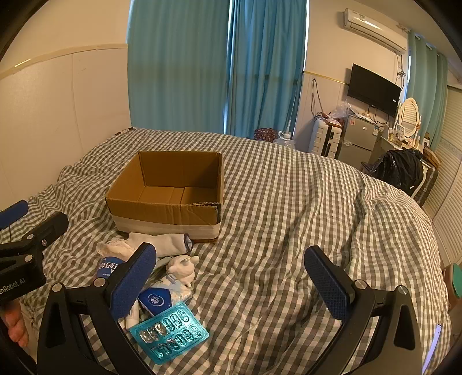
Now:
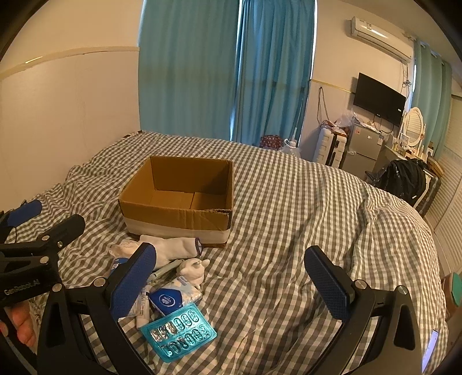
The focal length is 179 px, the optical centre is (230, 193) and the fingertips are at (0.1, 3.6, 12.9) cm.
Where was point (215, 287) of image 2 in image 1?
[207, 284]
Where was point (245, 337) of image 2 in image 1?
[238, 337]
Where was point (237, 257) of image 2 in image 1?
[229, 253]
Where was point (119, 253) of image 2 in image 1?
[107, 252]
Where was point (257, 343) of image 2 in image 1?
[252, 343]
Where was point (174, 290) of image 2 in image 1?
[162, 289]
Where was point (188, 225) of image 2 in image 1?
[175, 220]
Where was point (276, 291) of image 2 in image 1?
[270, 287]
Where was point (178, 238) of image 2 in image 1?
[166, 234]
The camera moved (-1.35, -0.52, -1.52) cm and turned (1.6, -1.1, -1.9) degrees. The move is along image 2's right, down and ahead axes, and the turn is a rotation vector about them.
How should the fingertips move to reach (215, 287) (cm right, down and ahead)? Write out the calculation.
Same point in image 1: (207, 284)
Lens distortion: too large to triangulate
Depth ≈ 27.7 cm
Right of the camera ≈ -2.6 cm
Down from the camera ≈ 16.2 cm
Offset = (right, down, depth) − fingertips = (-2.6, 16.2, 27.7) − (0.1, 3.6, 12.9) = (-2.7, 12.6, 14.8) cm
Is that point where the fingertips would close? no
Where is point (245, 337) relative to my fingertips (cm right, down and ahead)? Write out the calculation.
Same point in image 1: (238, 337)
Lens distortion: too large to triangulate
Depth ≈ 20.6 cm
Right of the camera ≈ 2.2 cm
Down from the camera ≈ 22.0 cm
Offset = (right, down, depth) − fingertips = (2.2, 22.0, 20.6) − (0.1, 3.6, 12.9) = (2.1, 18.4, 7.7) cm
Is that point where the fingertips would close? no
